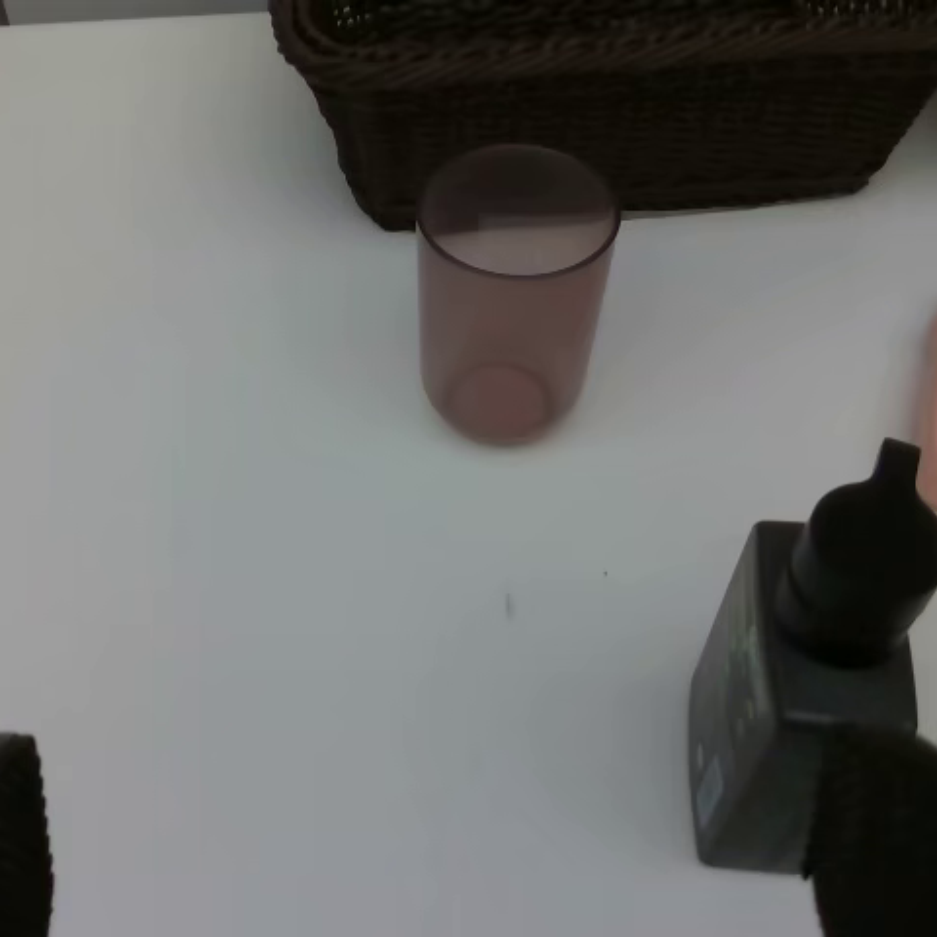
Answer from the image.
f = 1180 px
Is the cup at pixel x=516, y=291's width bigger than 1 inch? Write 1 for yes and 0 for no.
1
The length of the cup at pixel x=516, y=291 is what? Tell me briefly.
4.2 inches end to end.
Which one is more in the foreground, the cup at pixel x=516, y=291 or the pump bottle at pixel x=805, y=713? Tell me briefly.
The pump bottle, I think.
